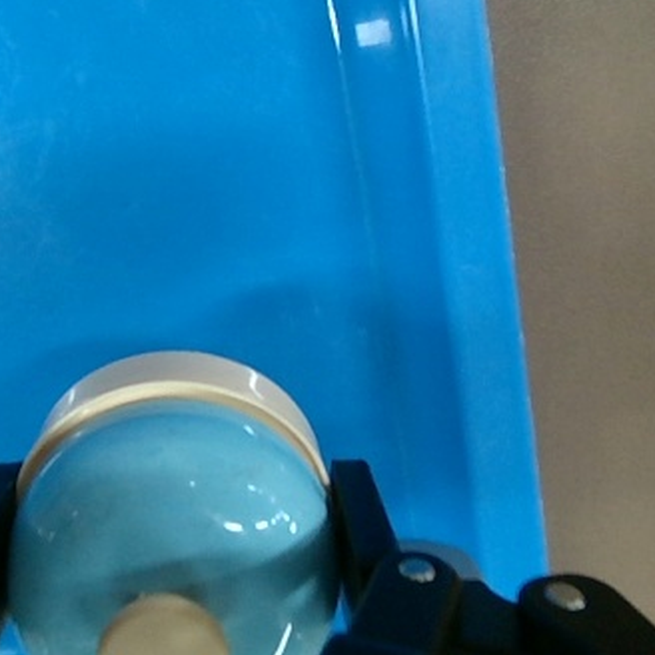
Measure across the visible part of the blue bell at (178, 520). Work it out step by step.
Real span ≈ 5.3 cm
Edges: (16, 520), (332, 520)
Span in the image = 332 - 16 = 316 px
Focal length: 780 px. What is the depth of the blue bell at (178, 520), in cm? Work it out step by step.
Depth = focal length * real span / span in the image = 780 * 5.3 / 316 = 13.1 cm
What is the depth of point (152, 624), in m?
0.114
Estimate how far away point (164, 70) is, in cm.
17.6
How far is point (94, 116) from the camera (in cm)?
17.9
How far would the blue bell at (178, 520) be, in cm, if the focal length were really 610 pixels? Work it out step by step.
Depth = focal length * real span / span in the image = 610 * 5.3 / 316 = 10.2 cm
